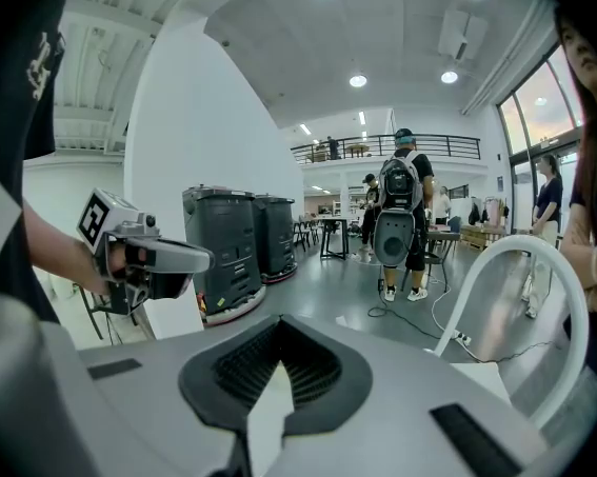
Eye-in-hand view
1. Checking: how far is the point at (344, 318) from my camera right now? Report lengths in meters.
About 1.211 m.
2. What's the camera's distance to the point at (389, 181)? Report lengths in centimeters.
About 124.2 cm.
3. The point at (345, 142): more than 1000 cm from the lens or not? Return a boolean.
False
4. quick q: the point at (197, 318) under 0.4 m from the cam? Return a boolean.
False
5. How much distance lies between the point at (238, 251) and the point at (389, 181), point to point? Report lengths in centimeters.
About 138.7 cm.
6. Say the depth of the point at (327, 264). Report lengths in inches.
About 101.7 in.
